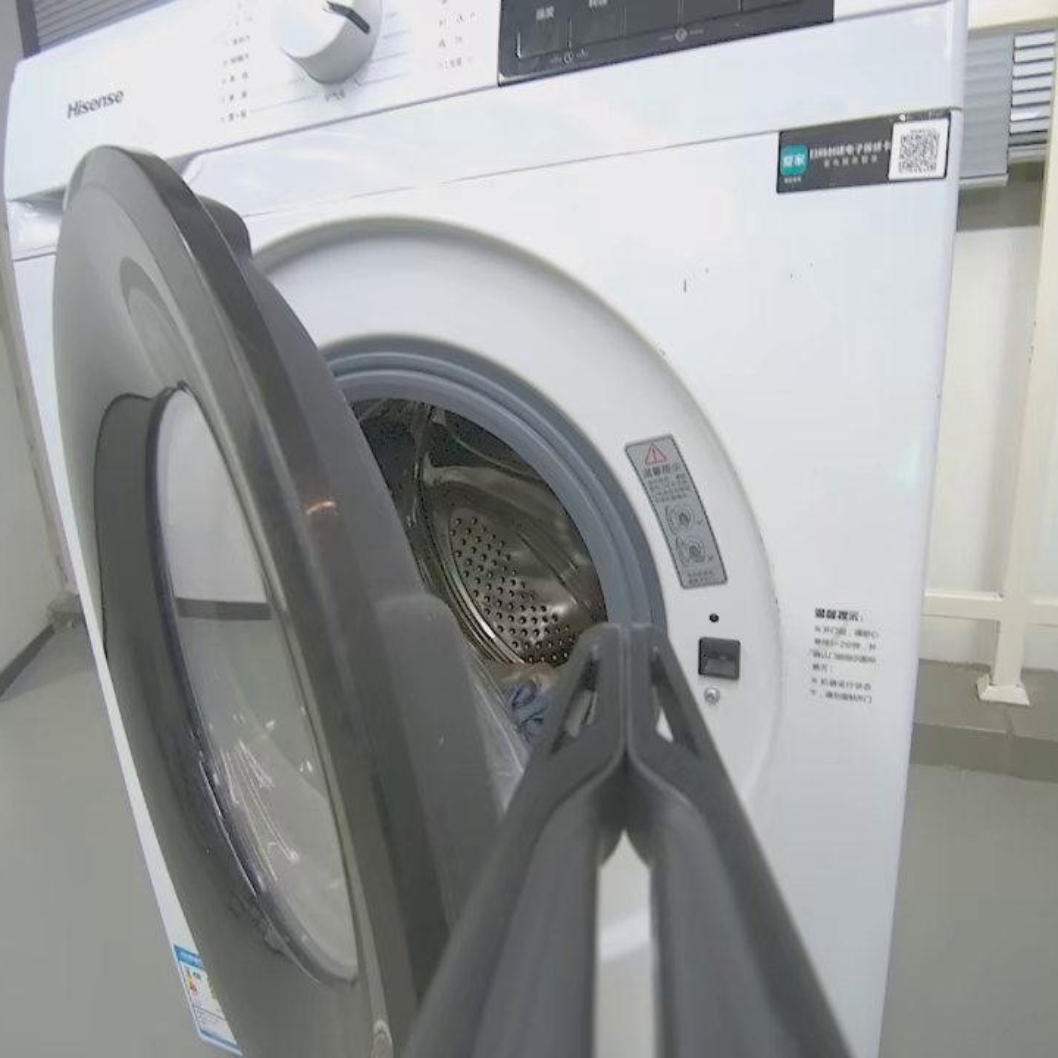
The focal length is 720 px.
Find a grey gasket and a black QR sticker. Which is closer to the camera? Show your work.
Grey gasket: at (603, 469), depth ≈ 37.2 cm
Black QR sticker: at (863, 150), depth ≈ 29.4 cm
Depths: 29.4 < 37.2
Closer: black QR sticker
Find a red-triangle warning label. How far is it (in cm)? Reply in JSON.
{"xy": [675, 512], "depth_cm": 36.2}
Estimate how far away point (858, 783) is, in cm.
34.4
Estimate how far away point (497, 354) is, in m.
0.377
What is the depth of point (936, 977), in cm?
68.5
